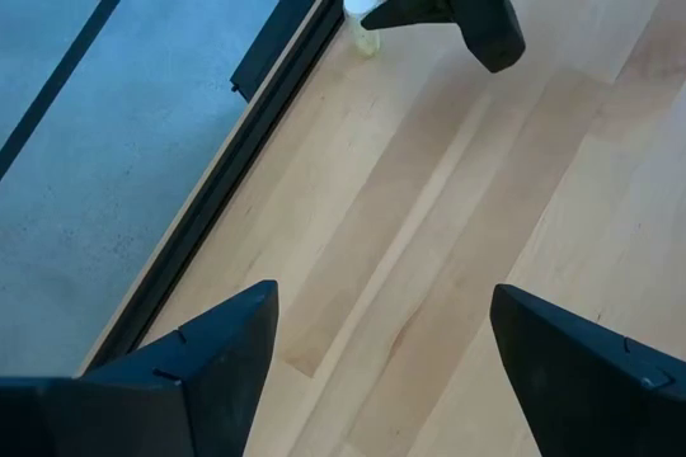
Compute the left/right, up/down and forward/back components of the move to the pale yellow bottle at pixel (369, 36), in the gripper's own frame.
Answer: Right by 0.006 metres, then up by 0.095 metres, then forward by 0.298 metres.
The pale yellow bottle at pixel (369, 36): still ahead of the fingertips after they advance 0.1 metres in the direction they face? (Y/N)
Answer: Y.
